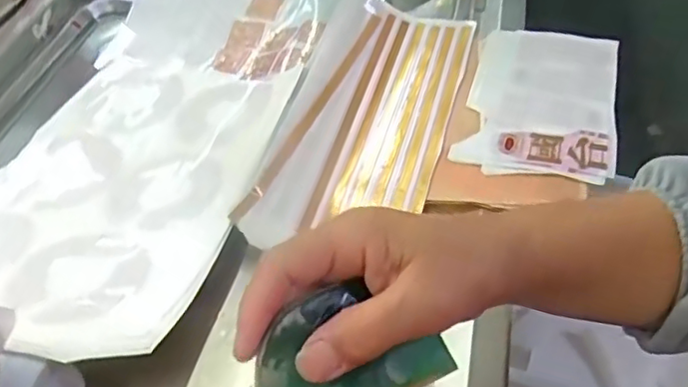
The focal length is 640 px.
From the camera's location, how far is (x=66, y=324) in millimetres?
394

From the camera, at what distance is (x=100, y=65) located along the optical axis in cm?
66.2

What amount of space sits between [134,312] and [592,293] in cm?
26.7

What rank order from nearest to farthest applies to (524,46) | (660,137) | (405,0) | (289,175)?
(289,175), (524,46), (405,0), (660,137)

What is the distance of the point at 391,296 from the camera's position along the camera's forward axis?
0.26m

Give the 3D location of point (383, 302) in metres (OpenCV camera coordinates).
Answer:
(0.017, 0.045, 0.264)

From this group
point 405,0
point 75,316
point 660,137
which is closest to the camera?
point 75,316

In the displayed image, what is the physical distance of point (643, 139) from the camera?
1.60m

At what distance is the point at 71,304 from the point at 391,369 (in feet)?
0.76

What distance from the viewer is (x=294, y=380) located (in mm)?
262

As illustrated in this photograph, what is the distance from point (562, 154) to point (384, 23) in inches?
9.65

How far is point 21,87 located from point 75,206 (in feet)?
0.61

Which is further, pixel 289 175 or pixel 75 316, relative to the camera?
pixel 289 175

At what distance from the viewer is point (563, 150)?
491mm

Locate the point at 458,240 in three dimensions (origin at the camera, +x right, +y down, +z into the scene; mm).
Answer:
(51, 21, 277)

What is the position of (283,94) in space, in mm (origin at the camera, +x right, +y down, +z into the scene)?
(-51, -83, 550)

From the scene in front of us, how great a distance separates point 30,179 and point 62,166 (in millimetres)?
25

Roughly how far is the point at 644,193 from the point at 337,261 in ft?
0.60

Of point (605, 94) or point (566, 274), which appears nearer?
point (566, 274)

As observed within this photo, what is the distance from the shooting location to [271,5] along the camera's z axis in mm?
659

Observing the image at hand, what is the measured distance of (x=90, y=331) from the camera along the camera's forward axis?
0.39 meters

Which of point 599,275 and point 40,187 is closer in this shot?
point 599,275

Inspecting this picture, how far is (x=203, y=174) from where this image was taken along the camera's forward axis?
20.32 inches
